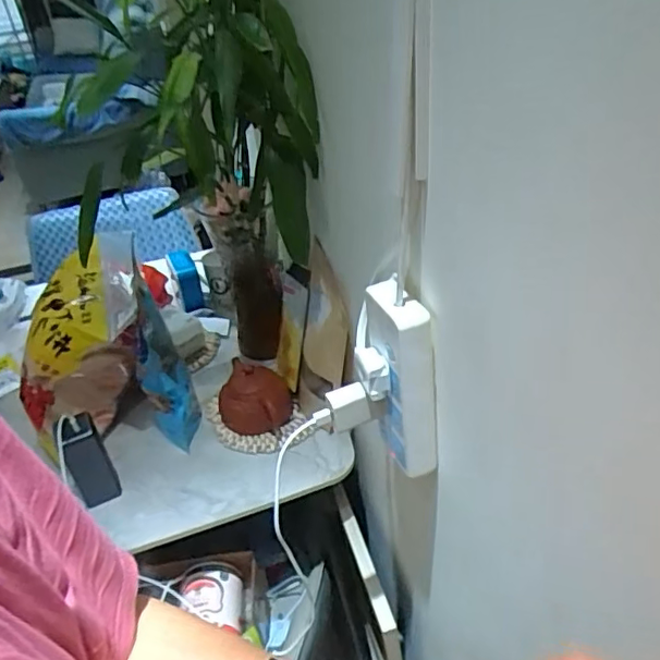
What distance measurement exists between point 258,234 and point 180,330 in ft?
0.726

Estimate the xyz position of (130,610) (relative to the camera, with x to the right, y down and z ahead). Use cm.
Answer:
(-11.5, 16.1, 35.6)

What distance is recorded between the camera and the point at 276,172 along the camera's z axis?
0.804 meters

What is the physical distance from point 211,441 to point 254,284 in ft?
0.841

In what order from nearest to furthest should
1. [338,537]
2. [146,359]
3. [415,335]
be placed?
[415,335]
[146,359]
[338,537]

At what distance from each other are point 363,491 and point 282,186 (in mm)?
457

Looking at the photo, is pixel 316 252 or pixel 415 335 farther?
pixel 316 252

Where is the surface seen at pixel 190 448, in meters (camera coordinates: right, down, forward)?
(-0.210, 0.178, 0.930)

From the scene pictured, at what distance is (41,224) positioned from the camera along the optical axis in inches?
57.47

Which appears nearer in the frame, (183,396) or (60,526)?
(60,526)

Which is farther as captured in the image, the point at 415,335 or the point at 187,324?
the point at 187,324

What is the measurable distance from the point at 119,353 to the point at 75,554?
63.2 centimetres

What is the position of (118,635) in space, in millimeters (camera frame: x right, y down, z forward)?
(-118, 170, 344)

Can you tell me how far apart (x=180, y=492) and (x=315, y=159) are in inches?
19.55

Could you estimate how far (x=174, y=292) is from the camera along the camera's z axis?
4.127 feet

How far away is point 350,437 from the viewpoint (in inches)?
35.62

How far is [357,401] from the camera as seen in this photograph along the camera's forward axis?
584 mm

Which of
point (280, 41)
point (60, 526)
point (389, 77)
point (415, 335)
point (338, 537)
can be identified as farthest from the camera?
point (338, 537)

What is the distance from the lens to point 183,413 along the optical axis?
89.1 cm

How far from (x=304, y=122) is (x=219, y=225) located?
25.5 cm

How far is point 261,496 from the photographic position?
0.850 metres

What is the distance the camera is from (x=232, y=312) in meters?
1.227

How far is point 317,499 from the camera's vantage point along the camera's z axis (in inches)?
38.60
